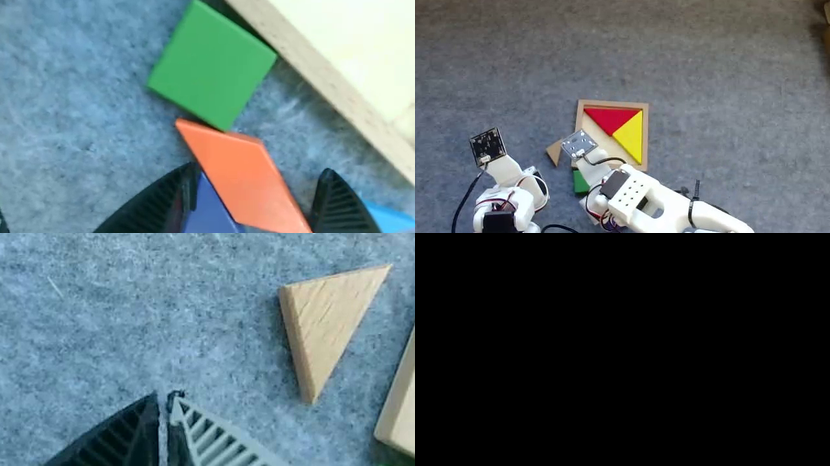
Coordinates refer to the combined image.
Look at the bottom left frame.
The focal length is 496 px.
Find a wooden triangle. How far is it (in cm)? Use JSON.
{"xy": [329, 320], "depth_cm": 14.0}
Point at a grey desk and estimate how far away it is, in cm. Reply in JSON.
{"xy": [55, 234], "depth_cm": 13.6}
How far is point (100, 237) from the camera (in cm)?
13.8
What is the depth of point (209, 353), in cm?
14.1
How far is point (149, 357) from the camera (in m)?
0.14
